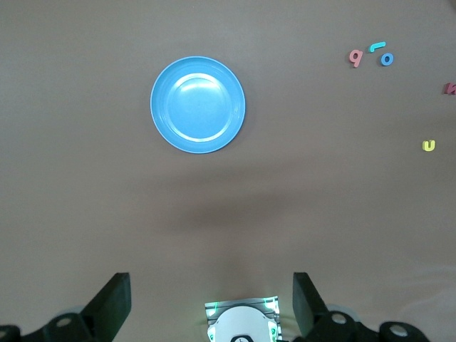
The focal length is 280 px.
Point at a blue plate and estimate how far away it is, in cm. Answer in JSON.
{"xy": [197, 96], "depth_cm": 58.6}
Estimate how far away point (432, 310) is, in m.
0.745
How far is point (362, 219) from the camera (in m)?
0.672
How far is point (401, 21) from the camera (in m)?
0.560
